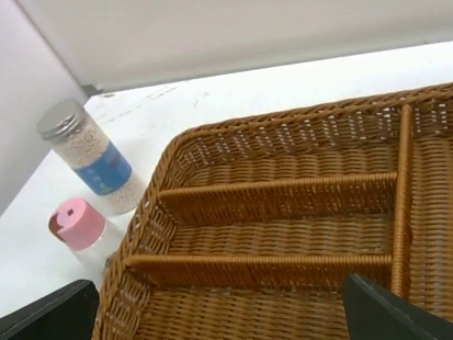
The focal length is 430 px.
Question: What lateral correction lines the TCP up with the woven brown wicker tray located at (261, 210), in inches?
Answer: 1.4 inches right.

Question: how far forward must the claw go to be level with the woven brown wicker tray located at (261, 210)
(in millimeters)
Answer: Approximately 222 millimeters.

